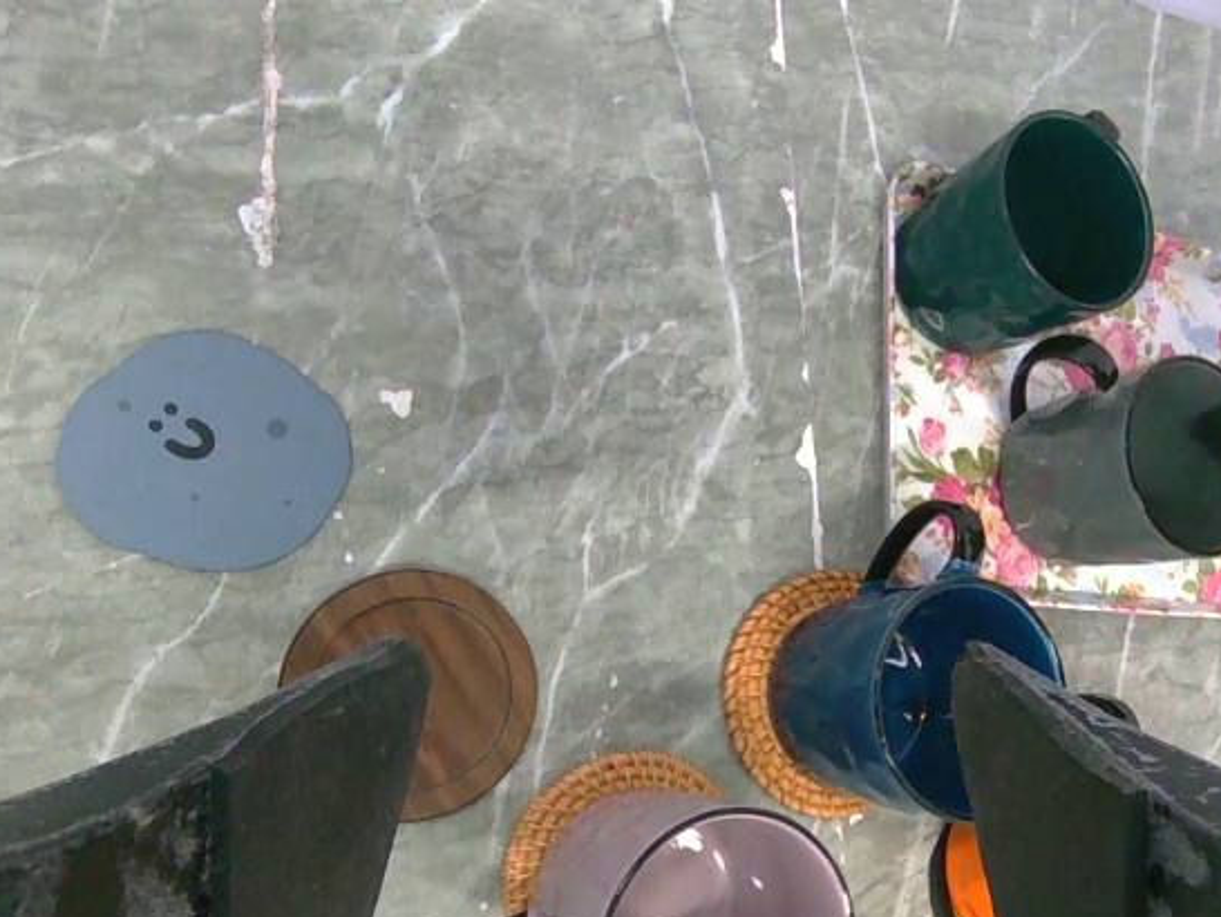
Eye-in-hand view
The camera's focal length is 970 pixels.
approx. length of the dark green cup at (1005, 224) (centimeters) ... 11.4
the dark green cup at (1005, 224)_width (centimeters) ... 7.8
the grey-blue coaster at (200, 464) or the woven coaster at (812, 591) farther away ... woven coaster
